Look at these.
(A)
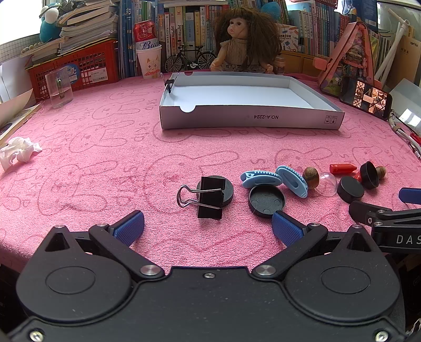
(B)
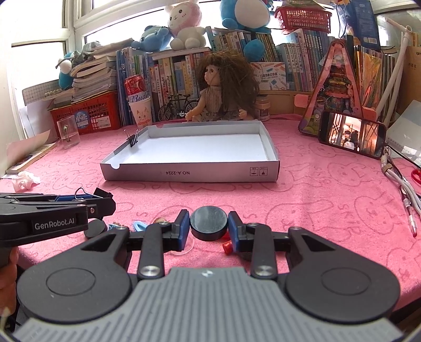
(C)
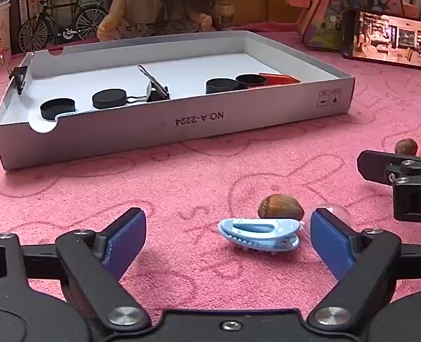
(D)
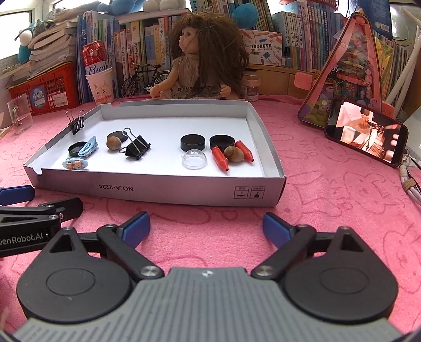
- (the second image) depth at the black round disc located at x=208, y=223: 13.1 cm.
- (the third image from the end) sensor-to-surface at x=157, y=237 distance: 8.1 cm.
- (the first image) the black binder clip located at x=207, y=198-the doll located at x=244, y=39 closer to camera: The black binder clip.
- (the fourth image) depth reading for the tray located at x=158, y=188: 16.6 cm.
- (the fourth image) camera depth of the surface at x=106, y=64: 42.1 cm.
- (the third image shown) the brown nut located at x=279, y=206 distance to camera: 17.9 cm.
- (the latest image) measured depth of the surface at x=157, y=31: 44.8 cm.
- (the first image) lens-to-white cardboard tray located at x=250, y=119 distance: 26.9 cm.
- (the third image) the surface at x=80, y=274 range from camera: 7.8 cm.
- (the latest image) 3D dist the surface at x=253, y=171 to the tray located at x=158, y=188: 11.2 cm.
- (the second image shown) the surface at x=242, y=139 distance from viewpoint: 45.2 cm.
